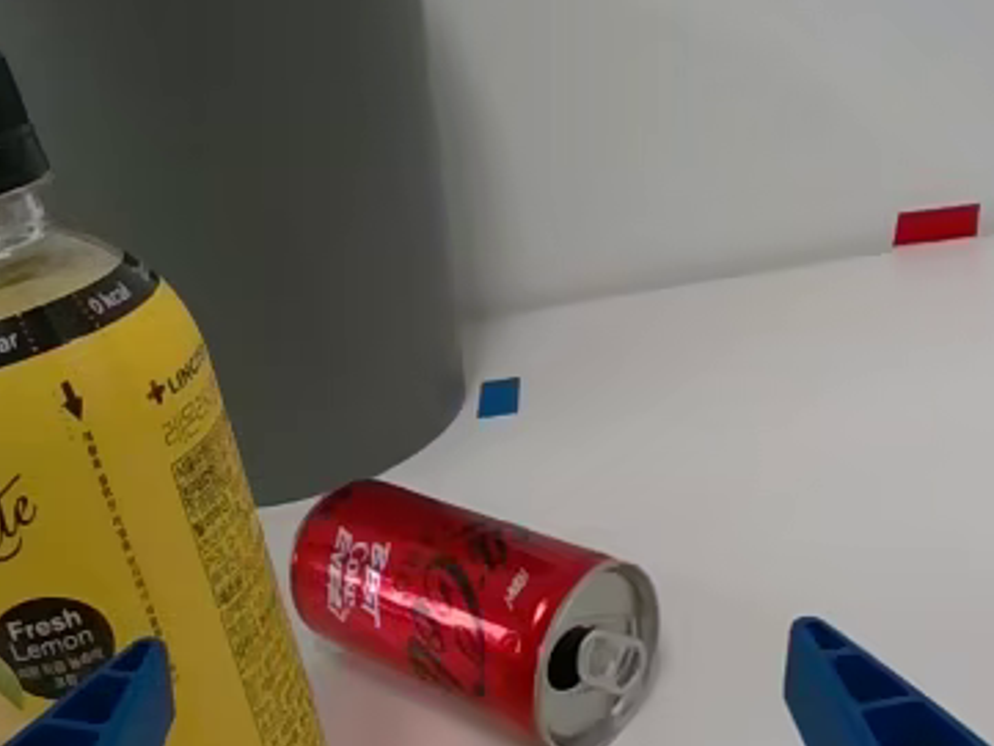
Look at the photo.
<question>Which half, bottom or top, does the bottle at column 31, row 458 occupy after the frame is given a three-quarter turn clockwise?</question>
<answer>bottom</answer>
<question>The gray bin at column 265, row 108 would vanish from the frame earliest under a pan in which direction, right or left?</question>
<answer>right</answer>
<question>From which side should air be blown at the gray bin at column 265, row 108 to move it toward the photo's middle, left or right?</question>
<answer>left</answer>
